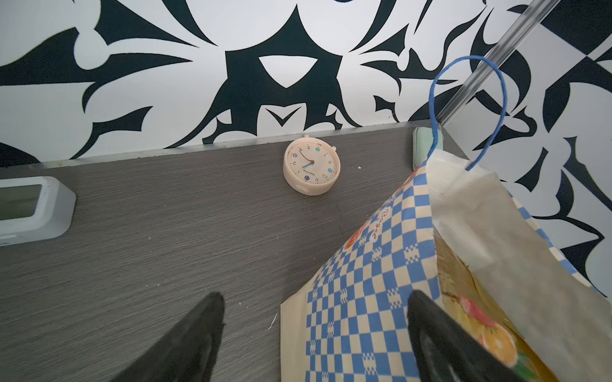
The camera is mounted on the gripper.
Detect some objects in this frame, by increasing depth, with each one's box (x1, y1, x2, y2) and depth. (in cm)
blue checkered paper bag: [281, 166, 440, 382]; 19.8 cm
round beige alarm clock: [283, 135, 340, 195]; 46.0 cm
light green case: [412, 126, 443, 170]; 60.3 cm

